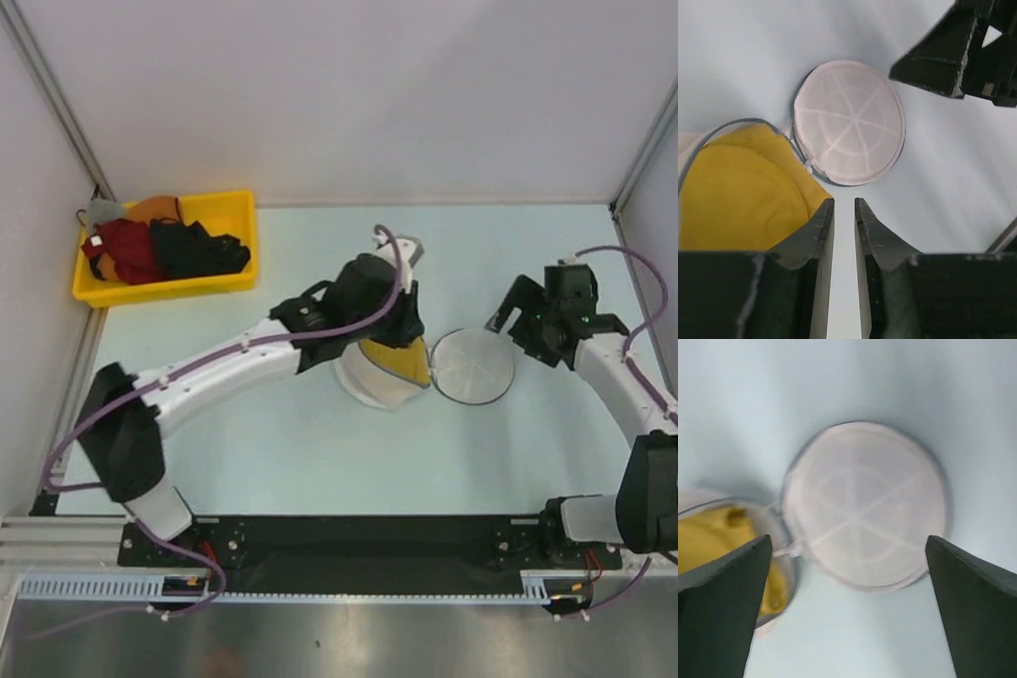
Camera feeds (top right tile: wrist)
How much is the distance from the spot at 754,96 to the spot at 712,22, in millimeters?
The estimated distance from the spot at 712,22 to the spot at 754,96 is 94 mm.
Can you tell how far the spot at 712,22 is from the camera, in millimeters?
The spot at 712,22 is at a depth of 307 mm.
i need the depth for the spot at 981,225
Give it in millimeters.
Measured from the camera, the spot at 981,225 is 419 mm away.
